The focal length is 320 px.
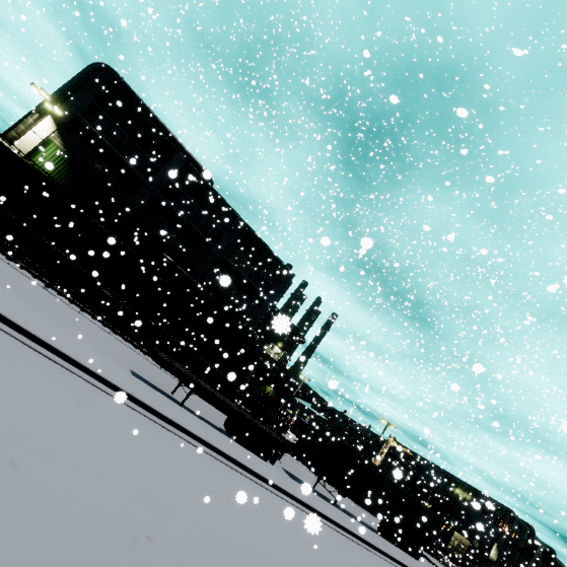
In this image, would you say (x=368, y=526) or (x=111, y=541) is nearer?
(x=111, y=541)

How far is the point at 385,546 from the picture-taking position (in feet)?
64.6

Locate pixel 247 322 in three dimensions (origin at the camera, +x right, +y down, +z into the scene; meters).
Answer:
(-3.86, 4.15, 34.21)

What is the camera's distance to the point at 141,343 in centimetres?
2319

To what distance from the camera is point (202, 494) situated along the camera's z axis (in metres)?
8.24

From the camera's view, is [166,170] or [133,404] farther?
[166,170]

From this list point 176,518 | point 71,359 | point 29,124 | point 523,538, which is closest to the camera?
point 176,518

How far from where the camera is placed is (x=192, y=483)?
8.44 metres

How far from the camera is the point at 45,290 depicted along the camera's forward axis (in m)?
17.3

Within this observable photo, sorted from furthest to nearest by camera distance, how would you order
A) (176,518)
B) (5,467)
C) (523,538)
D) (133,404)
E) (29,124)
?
(523,538), (29,124), (133,404), (176,518), (5,467)

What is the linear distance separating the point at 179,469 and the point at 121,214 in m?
24.5

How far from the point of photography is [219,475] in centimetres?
1061

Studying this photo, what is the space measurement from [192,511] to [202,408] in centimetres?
1389

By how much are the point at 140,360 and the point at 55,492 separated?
15.4 m

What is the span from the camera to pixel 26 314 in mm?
10555

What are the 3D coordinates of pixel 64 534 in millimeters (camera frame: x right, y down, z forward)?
(-2885, 3293, 4059)

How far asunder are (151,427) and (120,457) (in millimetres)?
3359

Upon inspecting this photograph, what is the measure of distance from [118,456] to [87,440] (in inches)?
30.0

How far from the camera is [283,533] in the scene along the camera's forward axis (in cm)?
995

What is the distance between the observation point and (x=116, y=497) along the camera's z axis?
5551 millimetres

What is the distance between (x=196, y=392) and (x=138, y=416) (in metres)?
6.43

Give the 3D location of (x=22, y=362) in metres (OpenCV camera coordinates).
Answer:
(-6.50, 1.98, 7.80)

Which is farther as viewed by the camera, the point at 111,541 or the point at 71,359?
the point at 71,359
